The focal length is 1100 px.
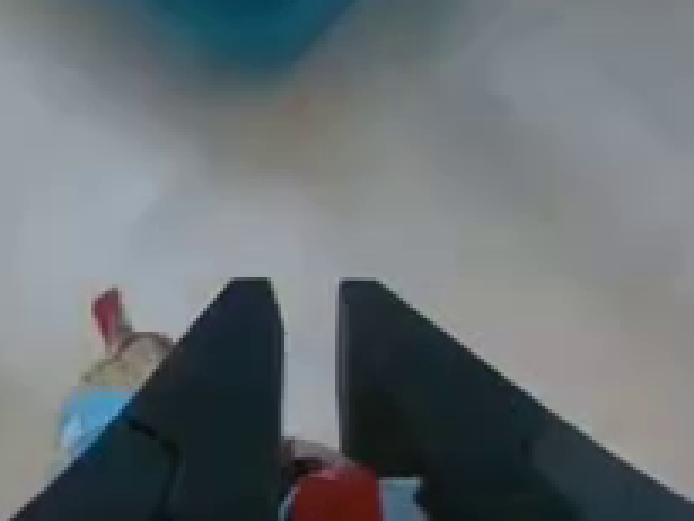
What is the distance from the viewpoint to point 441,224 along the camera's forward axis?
27.0 cm

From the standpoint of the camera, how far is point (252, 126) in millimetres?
270

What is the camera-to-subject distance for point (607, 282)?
10.68 inches

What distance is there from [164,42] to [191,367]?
0.635 feet

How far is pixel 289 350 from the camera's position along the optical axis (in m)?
0.09

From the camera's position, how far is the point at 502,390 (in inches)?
3.33

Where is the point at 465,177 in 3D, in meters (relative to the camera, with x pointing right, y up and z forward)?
(0.027, 0.021, 0.273)

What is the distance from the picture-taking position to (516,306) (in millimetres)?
267

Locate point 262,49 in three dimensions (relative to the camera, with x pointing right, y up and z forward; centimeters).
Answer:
(-1.9, 4.7, 24.3)

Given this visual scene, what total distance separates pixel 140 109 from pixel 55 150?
0.076ft

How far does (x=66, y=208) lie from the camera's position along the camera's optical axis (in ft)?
0.85

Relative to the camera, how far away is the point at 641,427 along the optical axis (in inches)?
10.41

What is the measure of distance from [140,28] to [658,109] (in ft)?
0.43

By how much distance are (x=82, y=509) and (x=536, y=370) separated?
20.9 centimetres

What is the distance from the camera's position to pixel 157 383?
0.267 ft

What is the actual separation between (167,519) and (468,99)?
0.23m

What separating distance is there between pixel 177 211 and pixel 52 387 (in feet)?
0.17

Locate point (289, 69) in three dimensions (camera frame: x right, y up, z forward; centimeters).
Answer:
(-1.5, 4.7, 26.8)
